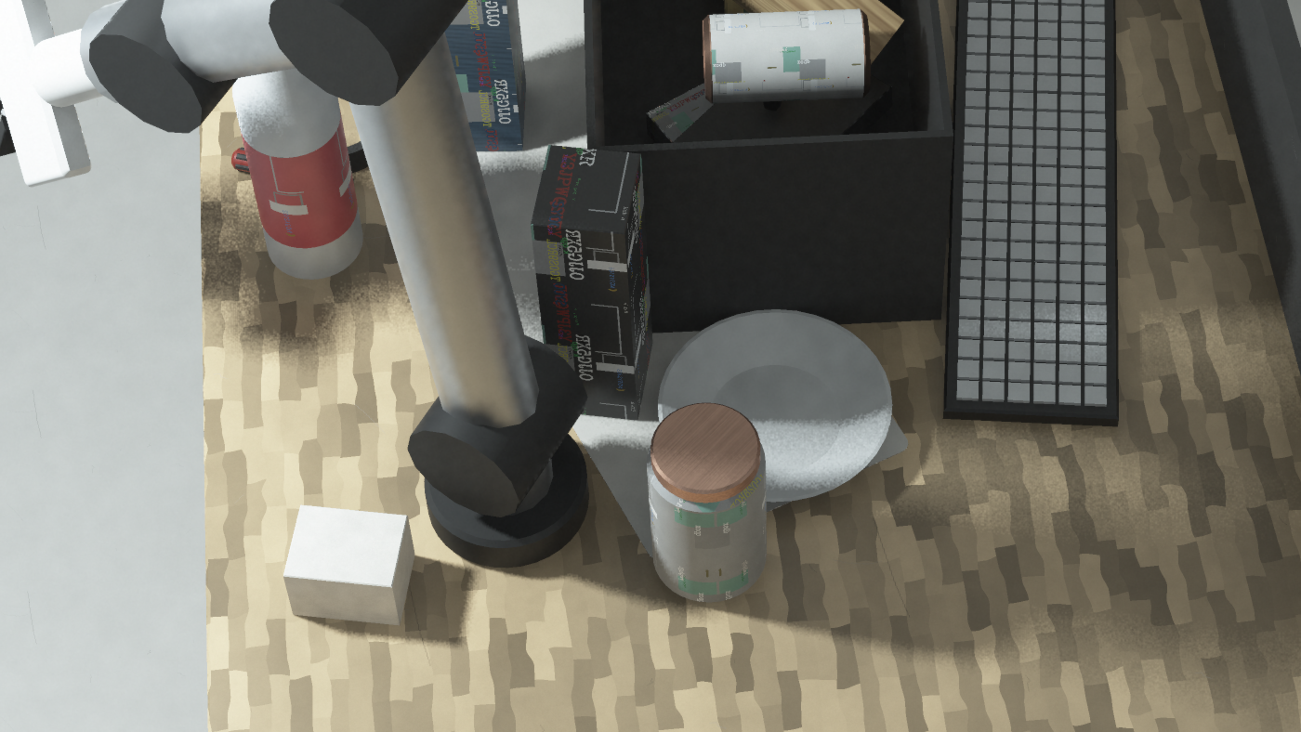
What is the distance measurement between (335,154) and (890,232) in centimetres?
42.0

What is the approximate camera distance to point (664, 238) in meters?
2.273

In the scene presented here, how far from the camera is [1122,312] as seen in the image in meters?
2.365

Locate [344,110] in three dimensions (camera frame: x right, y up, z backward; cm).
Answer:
(-24.9, 20.8, -251.2)

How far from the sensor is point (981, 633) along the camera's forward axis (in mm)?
2205

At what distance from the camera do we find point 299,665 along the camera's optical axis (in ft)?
7.254

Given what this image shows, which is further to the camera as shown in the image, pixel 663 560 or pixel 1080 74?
pixel 1080 74

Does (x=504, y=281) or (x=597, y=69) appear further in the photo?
(x=597, y=69)

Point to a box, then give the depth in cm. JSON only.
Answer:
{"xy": [595, 273], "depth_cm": 217.8}

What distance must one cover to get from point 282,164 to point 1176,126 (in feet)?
2.356

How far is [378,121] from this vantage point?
1.908 meters

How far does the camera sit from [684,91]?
2505mm

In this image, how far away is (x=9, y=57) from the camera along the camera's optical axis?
2.194 m

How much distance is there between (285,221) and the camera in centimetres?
235.5

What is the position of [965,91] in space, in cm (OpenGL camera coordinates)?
(25.3, 22.1, -248.1)

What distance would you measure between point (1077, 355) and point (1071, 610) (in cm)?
21.5

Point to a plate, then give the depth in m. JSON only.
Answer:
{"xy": [789, 394], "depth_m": 2.326}

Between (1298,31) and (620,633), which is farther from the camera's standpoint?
(1298,31)

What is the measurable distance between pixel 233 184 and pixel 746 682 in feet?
2.017
